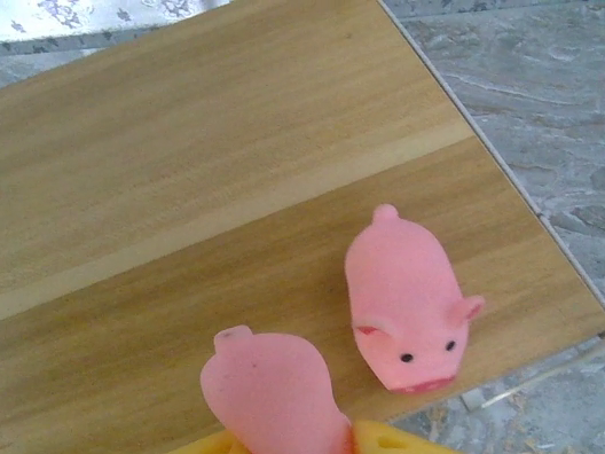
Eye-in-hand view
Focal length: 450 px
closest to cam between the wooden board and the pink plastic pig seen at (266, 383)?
The pink plastic pig is in front.

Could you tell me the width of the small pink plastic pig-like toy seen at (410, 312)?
Close to 3 centimeters.

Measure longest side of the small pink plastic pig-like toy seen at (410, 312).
Maybe 4 centimeters.

